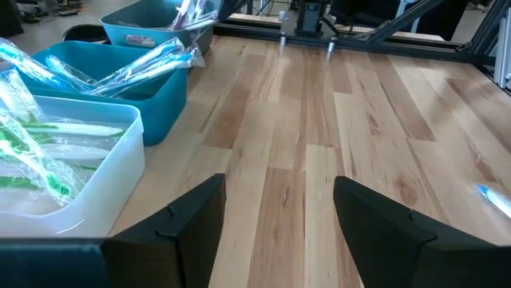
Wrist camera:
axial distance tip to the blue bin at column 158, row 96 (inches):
7
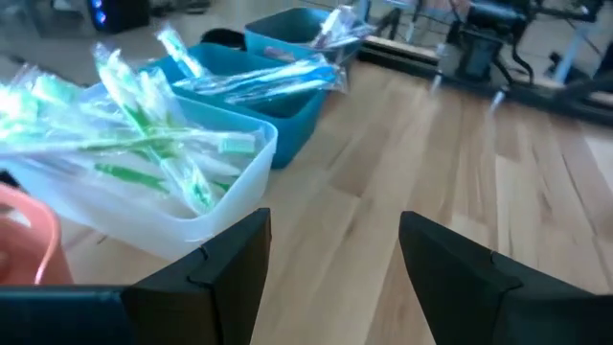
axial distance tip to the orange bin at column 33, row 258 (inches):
3
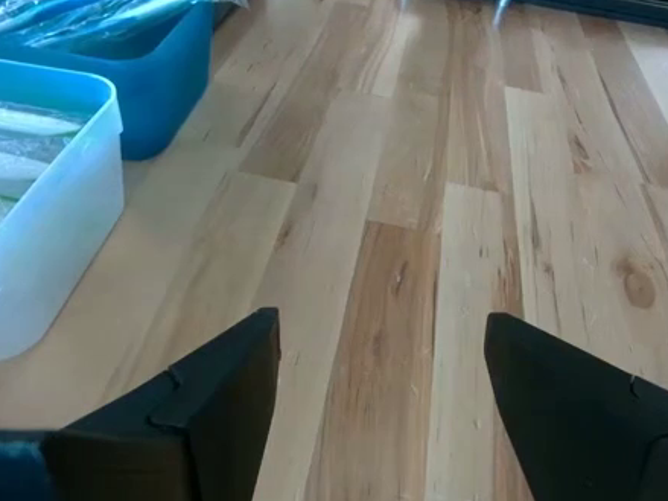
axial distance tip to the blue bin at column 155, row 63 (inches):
7
